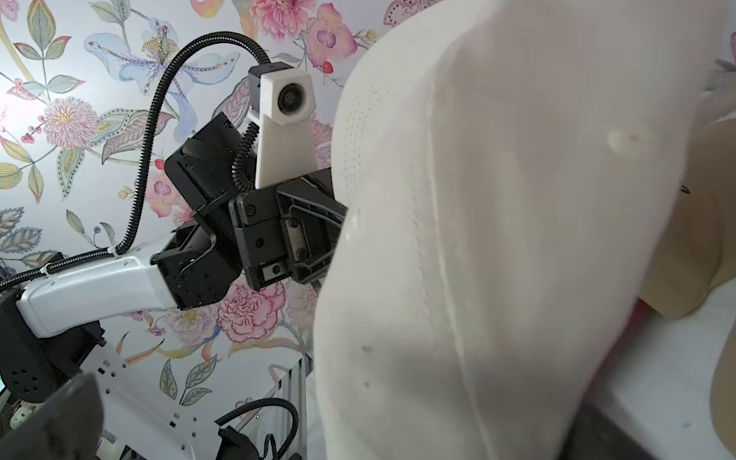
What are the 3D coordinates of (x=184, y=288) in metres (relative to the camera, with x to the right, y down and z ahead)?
(-0.170, 0.049, 0.395)

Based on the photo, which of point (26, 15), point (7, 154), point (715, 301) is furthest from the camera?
point (7, 154)

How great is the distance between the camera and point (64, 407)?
0.083m

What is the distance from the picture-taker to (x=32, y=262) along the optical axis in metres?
0.782

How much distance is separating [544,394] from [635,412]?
0.376 meters

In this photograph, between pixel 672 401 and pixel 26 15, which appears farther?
pixel 26 15

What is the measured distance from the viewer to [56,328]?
0.438m

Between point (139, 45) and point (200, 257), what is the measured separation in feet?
1.684

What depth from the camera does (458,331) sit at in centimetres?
8.6

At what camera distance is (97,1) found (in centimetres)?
65.5

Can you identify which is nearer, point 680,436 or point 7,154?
point 680,436

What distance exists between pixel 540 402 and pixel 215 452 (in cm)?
57.5

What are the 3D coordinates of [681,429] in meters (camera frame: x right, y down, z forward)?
(0.222, 0.129, 0.375)

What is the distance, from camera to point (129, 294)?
0.410 metres

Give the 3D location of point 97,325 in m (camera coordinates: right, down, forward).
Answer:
(-0.304, 0.098, 0.476)

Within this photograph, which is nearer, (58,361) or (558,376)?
(558,376)

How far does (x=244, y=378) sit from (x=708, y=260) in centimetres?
79.1

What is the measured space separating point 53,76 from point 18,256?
1.085ft

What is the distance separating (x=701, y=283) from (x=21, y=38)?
3.179 feet

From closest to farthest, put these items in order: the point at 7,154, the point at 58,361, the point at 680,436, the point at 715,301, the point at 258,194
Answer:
the point at 258,194 → the point at 680,436 → the point at 715,301 → the point at 58,361 → the point at 7,154

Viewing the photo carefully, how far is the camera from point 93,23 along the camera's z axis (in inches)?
26.17

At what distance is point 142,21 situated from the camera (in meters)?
0.679

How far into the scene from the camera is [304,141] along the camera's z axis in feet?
0.990
